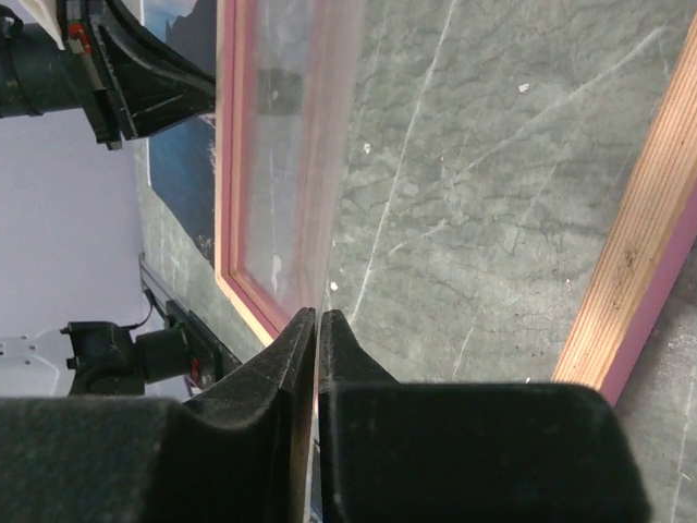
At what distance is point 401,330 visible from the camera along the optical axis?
259 mm

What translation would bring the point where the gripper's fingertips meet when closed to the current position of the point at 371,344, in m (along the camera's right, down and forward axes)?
(0.023, 0.032, 0.135)

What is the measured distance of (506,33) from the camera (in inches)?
7.02

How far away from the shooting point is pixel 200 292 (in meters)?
0.563

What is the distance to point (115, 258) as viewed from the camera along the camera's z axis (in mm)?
803

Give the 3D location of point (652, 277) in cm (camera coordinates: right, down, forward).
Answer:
(8.8, 0.5, 13.8)

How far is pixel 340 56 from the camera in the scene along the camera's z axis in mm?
264

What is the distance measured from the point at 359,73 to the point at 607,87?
135 mm

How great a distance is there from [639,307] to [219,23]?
0.332 m

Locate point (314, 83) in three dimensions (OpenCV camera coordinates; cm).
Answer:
(-2.1, -11.0, 29.1)

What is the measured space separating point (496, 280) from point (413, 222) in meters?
0.055

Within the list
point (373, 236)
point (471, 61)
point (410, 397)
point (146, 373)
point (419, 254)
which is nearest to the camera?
point (410, 397)

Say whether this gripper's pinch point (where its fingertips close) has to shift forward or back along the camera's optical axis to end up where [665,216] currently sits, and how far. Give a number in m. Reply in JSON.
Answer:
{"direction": "back", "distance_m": 0.019}

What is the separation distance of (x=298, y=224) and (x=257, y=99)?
0.345ft

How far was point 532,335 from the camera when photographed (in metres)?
0.191

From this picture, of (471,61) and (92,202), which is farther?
(92,202)

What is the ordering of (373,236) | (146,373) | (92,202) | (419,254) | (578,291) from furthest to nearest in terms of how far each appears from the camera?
(92,202) → (146,373) → (373,236) → (419,254) → (578,291)

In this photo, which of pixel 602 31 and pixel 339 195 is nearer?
pixel 602 31

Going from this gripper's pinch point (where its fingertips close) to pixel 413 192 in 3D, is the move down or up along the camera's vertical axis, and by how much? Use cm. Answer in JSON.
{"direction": "up", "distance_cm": 5.2}

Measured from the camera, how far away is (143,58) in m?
0.318

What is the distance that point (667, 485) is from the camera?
0.514 ft

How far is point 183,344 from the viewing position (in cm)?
59.0

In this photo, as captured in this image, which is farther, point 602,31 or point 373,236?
point 373,236

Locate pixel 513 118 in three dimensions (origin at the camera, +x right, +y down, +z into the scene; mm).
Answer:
(63, -55, 182)

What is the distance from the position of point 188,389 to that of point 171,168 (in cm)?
30.7

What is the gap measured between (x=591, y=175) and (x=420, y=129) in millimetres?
86

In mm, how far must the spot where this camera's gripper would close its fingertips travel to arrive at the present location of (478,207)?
93
